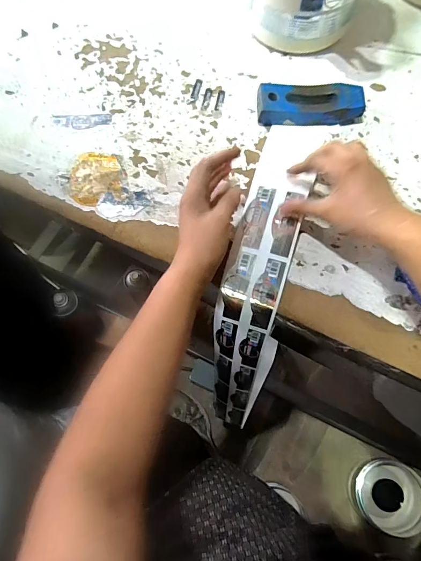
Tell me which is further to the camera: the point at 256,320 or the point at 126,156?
the point at 126,156

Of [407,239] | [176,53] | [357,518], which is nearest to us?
[407,239]

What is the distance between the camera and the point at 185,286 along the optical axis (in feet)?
1.101

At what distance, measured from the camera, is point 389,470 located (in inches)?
31.35

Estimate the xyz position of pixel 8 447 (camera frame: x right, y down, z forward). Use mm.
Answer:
(-323, 267, 500)

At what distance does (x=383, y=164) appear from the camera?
47.6 centimetres

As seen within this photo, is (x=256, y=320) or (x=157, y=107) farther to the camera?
(x=157, y=107)

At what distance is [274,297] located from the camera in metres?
0.398

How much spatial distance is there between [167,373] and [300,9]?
50.5cm

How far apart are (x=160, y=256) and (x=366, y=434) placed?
73.2 cm

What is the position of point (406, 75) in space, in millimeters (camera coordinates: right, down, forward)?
(275, -286, 533)

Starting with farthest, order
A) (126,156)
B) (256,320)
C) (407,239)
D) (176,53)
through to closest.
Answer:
(176,53) → (126,156) → (256,320) → (407,239)

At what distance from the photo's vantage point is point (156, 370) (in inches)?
11.81

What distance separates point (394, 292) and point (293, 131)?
0.250m

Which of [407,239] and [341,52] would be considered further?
[341,52]

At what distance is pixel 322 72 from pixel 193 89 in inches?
7.43

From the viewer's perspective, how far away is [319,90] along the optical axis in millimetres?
490

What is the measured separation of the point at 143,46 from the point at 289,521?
0.699 metres

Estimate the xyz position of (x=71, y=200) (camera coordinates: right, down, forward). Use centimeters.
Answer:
(-17.7, -9.9, 43.2)

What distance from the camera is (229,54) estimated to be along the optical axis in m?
0.549

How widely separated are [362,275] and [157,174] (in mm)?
283

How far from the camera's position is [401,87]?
527mm

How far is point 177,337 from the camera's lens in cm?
32.4
